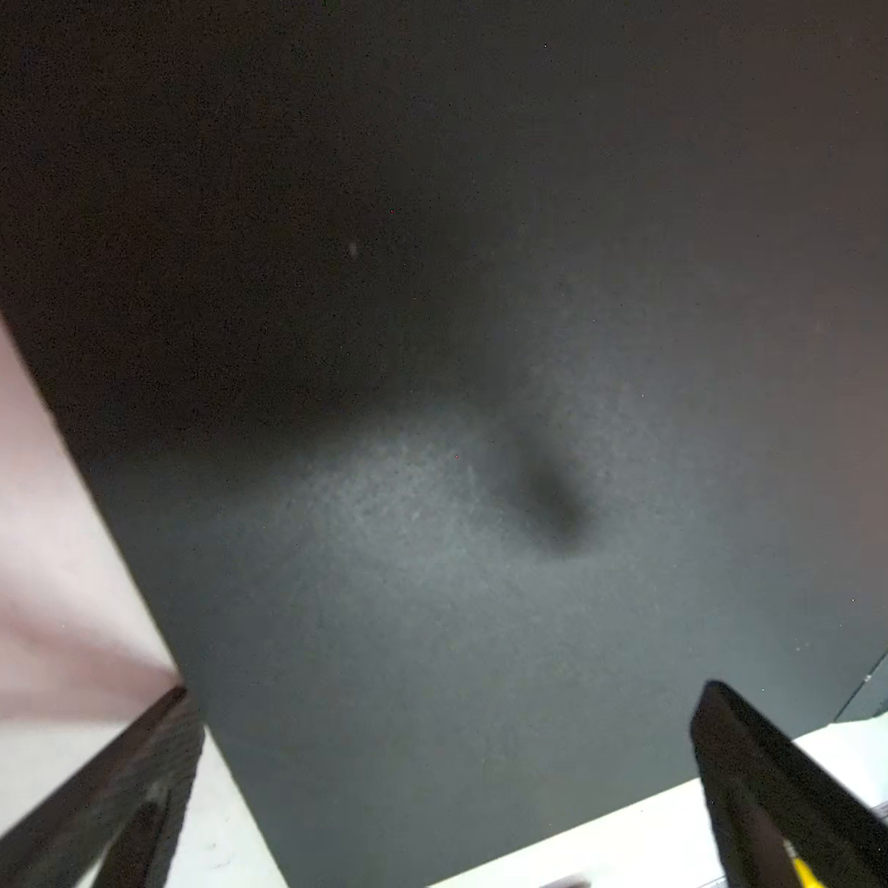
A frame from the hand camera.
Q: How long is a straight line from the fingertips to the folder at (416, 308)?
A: approximately 0.07 meters
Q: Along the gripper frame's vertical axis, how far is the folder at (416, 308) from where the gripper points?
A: up by 0.07 meters
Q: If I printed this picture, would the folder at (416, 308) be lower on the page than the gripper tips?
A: no
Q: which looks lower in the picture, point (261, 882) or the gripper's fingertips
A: point (261, 882)
